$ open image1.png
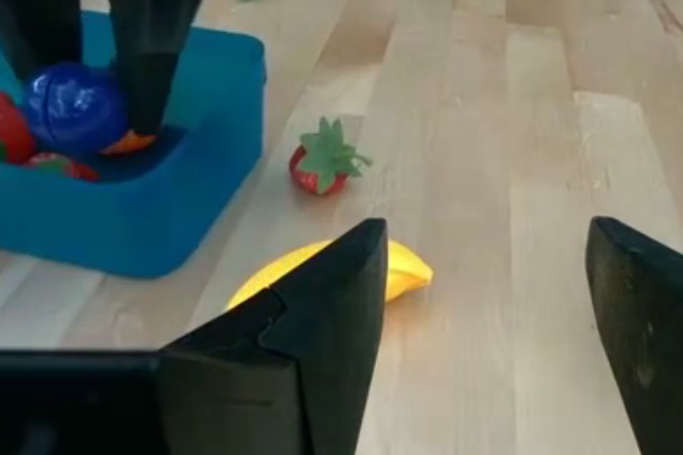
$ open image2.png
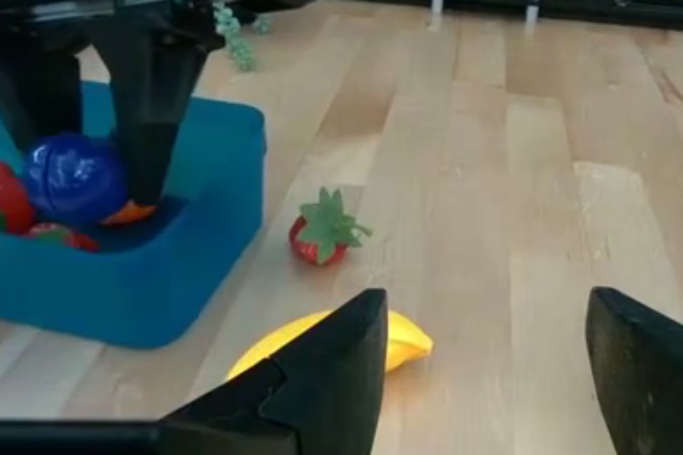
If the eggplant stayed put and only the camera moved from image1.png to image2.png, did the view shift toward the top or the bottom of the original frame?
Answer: the top
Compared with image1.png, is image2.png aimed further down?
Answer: no
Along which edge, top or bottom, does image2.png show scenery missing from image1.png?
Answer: top
